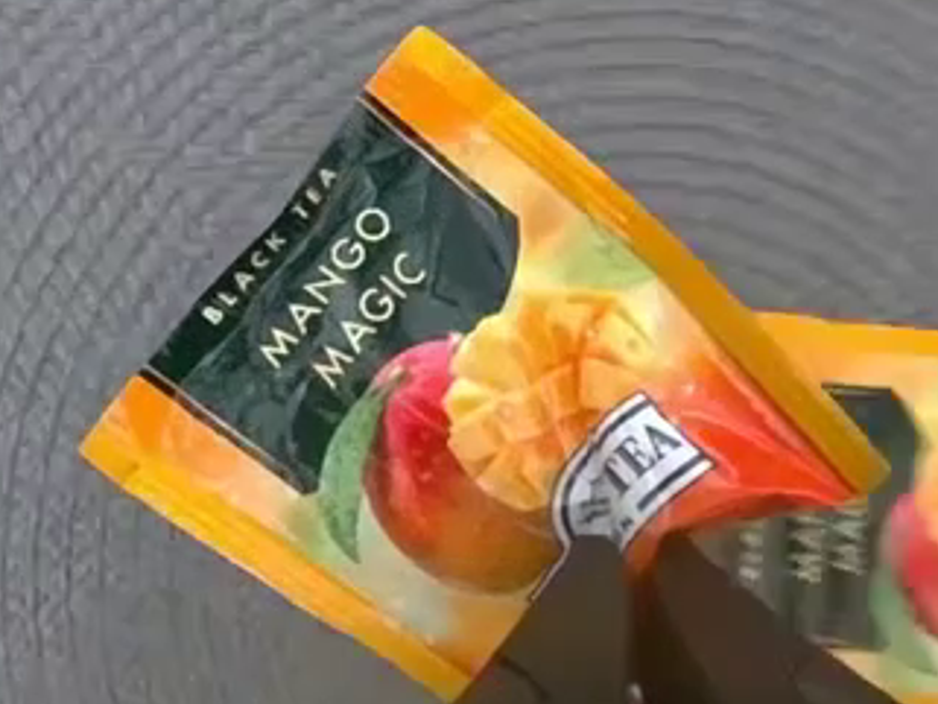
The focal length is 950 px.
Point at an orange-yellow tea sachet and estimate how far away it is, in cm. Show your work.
Position in the image: (466, 381)
Endpoints: (344, 630), (665, 229)
Size in pixels = sqrt((665 - 344)^2 + (630 - 229)^2) = 514 px
True size: about 6.0 cm
Depth = focal length * true size / size in pixels = 950 * 6.0 / 514 = 11.1 cm
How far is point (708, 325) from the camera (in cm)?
10.9
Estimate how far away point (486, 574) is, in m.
0.109
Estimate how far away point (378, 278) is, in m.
0.115
